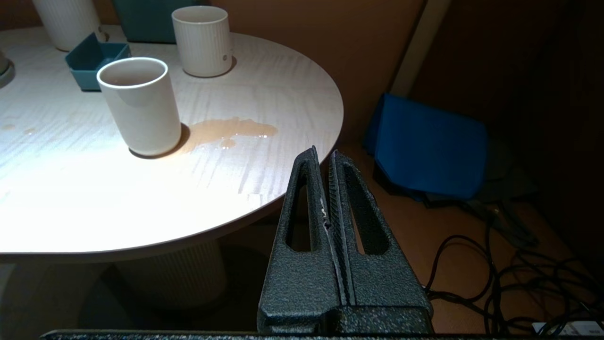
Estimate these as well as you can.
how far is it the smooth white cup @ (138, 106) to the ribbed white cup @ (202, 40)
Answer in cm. Roughly 22.6 cm
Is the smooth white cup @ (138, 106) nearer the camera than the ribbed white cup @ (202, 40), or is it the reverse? The smooth white cup
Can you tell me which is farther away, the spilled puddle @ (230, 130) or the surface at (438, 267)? The surface at (438, 267)
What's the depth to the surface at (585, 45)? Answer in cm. Roughly 62.6 cm
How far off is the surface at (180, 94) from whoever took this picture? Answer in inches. Roughly 19.4 in
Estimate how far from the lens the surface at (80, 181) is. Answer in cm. Roughly 34.6 cm
